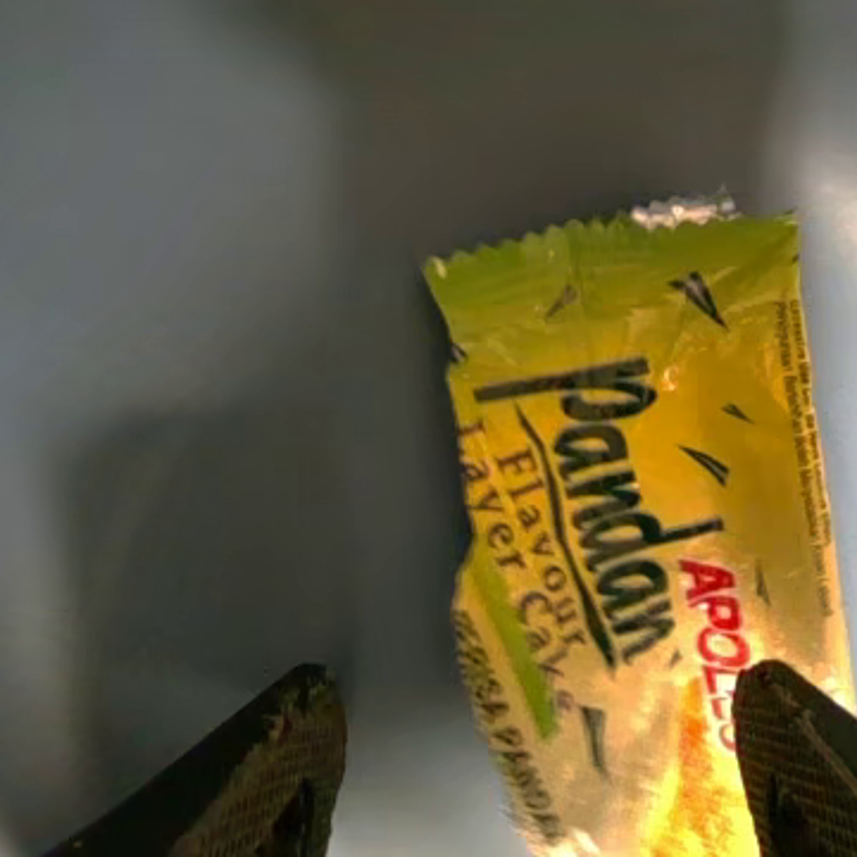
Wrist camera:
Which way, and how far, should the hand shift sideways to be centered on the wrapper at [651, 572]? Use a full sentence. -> The side-to-side move that centers the gripper on the wrapper at [651, 572] is 1.5 centimeters to the right.
